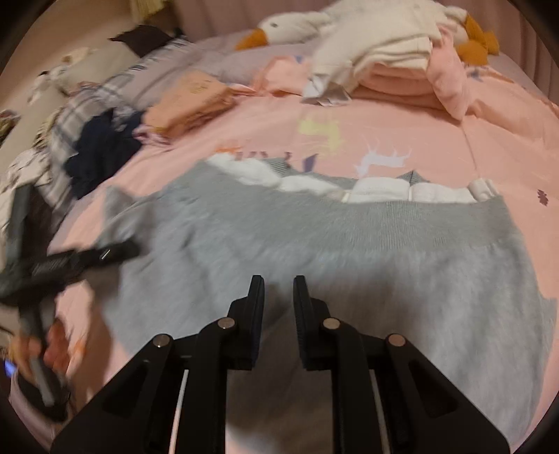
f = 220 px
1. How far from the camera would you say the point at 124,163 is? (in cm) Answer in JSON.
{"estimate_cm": 38.3}
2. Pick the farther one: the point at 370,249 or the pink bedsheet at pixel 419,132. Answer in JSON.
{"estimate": "pink bedsheet at pixel 419,132"}
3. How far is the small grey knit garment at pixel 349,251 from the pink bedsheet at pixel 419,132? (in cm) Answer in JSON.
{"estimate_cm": 21.0}
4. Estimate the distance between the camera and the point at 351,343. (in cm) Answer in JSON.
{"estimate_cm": 6.7}
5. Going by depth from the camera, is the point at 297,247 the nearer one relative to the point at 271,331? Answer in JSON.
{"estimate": false}
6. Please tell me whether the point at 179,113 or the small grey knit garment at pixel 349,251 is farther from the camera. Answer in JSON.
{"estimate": "point at 179,113"}
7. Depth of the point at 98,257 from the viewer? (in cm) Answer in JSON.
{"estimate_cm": 13.8}
